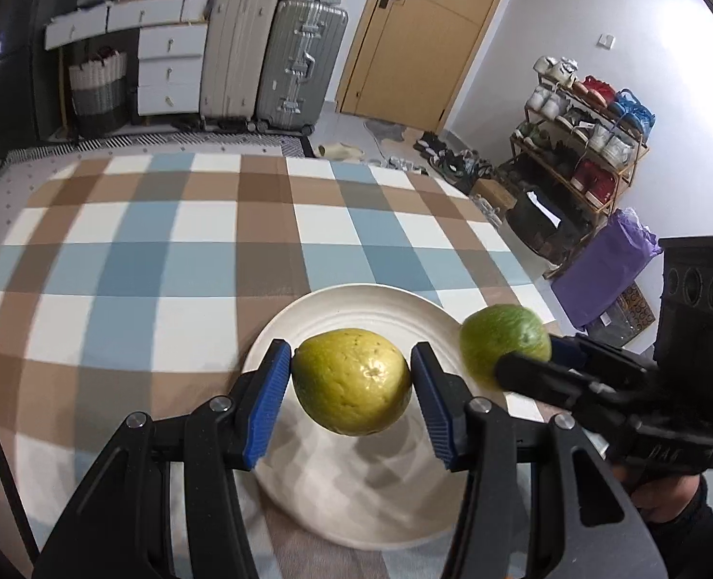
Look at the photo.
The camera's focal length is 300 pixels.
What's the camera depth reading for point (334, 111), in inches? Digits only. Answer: 73.9
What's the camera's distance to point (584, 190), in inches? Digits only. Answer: 40.1
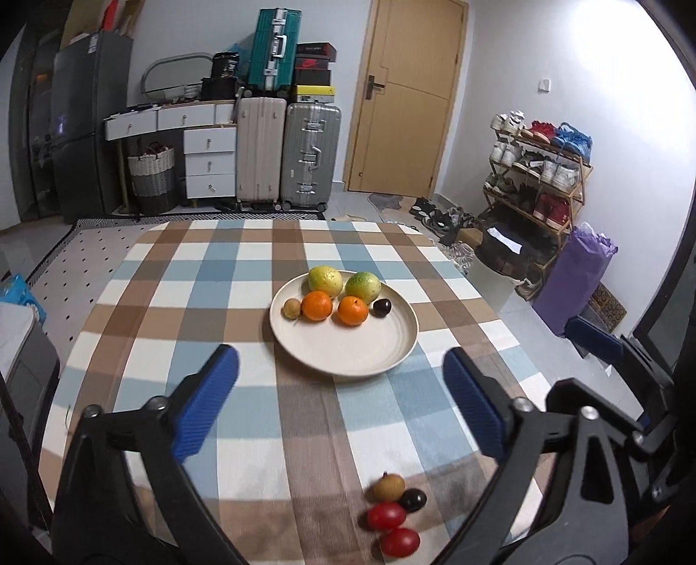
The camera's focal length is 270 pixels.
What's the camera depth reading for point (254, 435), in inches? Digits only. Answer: 8.7
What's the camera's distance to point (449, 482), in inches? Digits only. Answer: 7.6
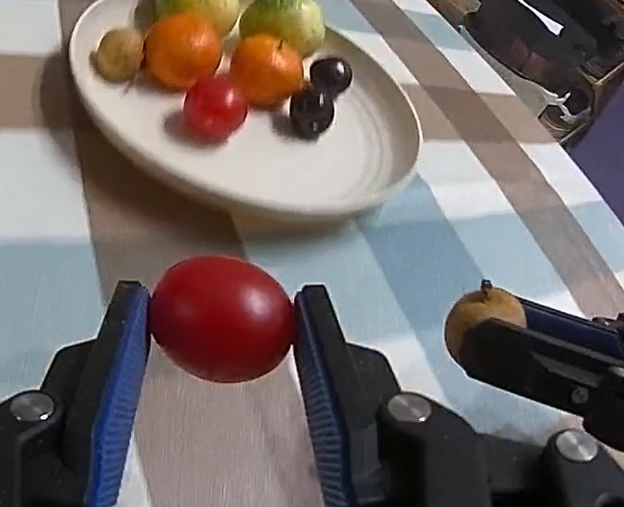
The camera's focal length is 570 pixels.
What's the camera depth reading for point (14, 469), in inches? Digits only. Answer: 2.7
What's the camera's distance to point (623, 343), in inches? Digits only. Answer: 7.5
